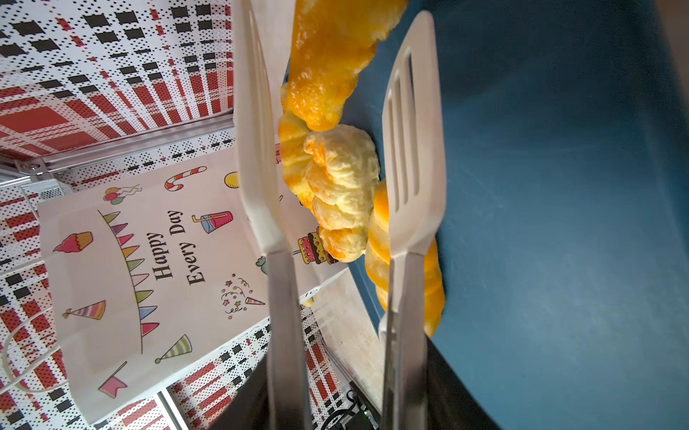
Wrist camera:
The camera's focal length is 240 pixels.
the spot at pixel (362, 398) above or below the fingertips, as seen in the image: Below
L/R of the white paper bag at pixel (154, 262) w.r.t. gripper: Left
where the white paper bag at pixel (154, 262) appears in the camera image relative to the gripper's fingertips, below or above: Above
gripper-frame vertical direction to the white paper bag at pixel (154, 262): Down
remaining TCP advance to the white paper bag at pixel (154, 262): 13.3 centimetres
